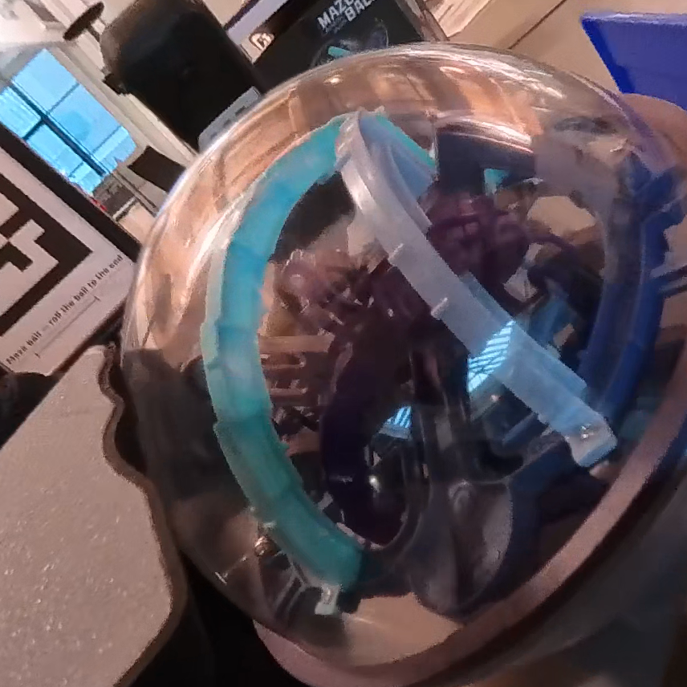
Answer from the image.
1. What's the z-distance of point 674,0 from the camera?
49.1 centimetres
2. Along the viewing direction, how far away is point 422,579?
10.7 centimetres
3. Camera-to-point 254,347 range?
12.7 centimetres
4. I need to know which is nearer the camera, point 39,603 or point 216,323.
point 39,603
